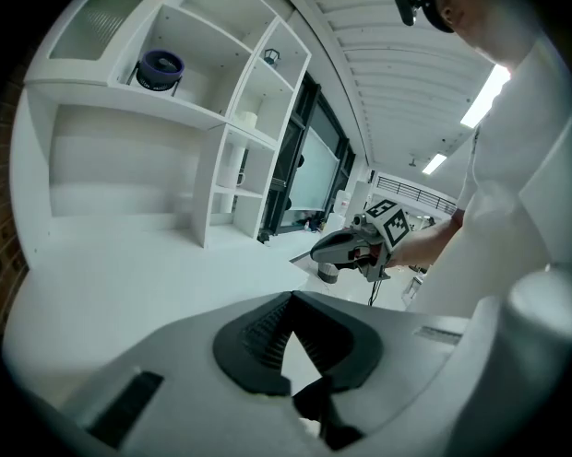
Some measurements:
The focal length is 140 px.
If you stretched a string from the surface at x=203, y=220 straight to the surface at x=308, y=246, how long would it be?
approx. 200.5 centimetres
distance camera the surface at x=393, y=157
approx. 303.4 centimetres
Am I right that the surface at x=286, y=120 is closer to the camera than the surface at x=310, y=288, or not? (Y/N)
Y
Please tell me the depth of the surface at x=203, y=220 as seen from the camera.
approx. 53.0 centimetres
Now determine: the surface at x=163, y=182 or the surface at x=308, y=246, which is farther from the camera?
the surface at x=308, y=246
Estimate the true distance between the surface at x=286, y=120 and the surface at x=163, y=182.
approx. 69.3 centimetres
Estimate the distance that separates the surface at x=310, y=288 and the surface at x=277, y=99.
approx. 186.6 centimetres
